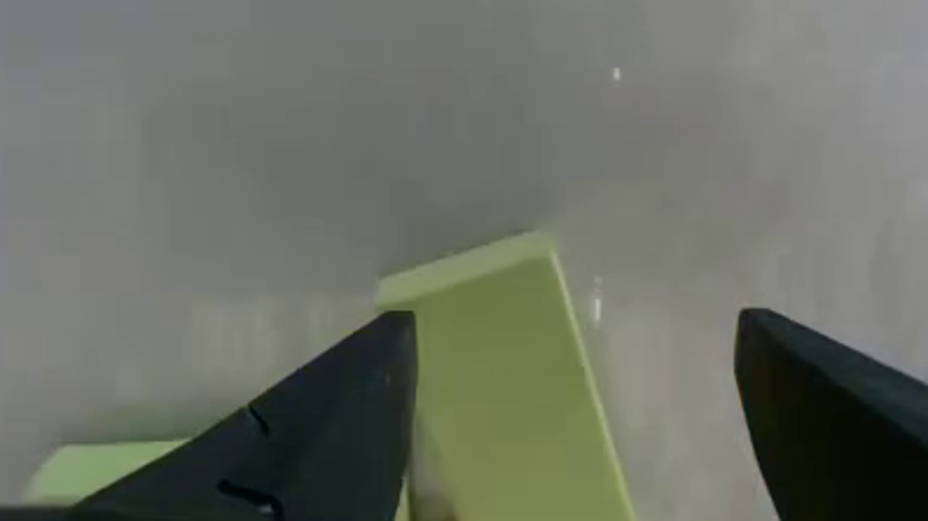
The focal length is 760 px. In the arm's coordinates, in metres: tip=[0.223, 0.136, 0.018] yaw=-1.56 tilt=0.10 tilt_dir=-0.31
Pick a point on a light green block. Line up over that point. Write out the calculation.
Light green block: pixel (508, 419)
Where the gripper would land: (582, 300)
Gap right in the image ≈ -0.013 m
Gap up in the image ≈ -0.022 m
Image right, in the arm's axes = (cos(yaw), sin(yaw)) = (cos(-1.56), sin(-1.56)) = (0.011, -1.000)
Image up, in the arm's axes = (-sin(yaw), cos(yaw)) = (1.000, 0.011)
Move = gap right × image right + gap up × image up = -0.013 × (0.011, -1.000) + (-0.022) × (1.000, 0.011) = (-0.022, 0.013) m
Target = tip + move = (0.223, 0.136) + (-0.022, 0.013) = (0.201, 0.149) m
Distance to move = √((-0.022)² + 0.013²) = 0.026 m
Lined up to begin with (within 0.02 m)? 0.026 ≥ 0.02, so no
